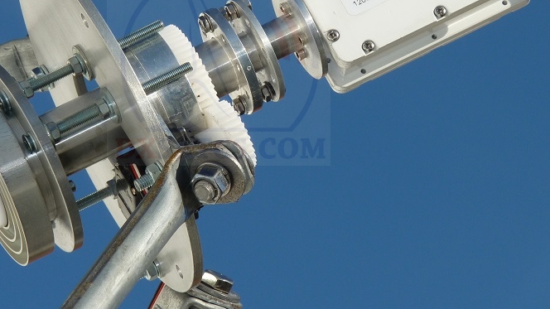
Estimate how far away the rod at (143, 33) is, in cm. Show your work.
Edges: (119, 45), (163, 23)
Physical span ≈ 2.1 cm
Span in the image = √((163 - 119)² + (45 - 23)²) = 49 px
Focal length ≈ 6390 px
Distance from the camera = focal length × physical span / span in the image = 6390 × 2.1 / 49 = 273.9 cm
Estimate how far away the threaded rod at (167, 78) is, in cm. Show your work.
Edges: (143, 90), (191, 66)
Physical span ≈ 2.3 cm
Span in the image = √((191 - 143)² + (90 - 66)²) = 54 px
Distance from the camera = focal length × physical span / span in the image = 6390 × 2.3 / 54 = 272.2 cm
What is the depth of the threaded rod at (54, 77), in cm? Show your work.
Edges: (30, 86), (73, 67)
Physical span ≈ 2.0 cm
Span in the image = √((73 - 30)² + (86 - 67)²) = 47 px
Distance from the camera = focal length × physical span / span in the image = 6390 × 2.0 / 47 = 271.9 cm
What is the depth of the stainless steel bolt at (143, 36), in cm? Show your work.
Edges: (119, 45), (163, 23)
Physical span ≈ 2.1 cm
Span in the image = √((163 - 119)² + (45 - 23)²) = 49 px
Distance from the camera = focal length × physical span / span in the image = 6390 × 2.1 / 49 = 273.9 cm
